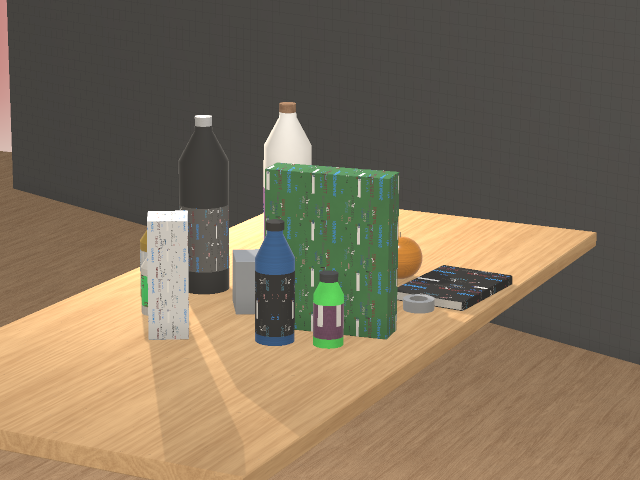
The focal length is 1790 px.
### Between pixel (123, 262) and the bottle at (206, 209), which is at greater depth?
Pixel (123, 262)

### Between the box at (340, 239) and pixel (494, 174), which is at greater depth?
Pixel (494, 174)

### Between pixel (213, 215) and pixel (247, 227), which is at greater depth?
Pixel (247, 227)

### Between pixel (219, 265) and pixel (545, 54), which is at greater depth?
Pixel (545, 54)

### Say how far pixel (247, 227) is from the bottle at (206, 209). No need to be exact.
0.5 m

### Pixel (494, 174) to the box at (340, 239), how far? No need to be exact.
3.1 m

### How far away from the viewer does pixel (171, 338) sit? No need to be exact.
2.9 m

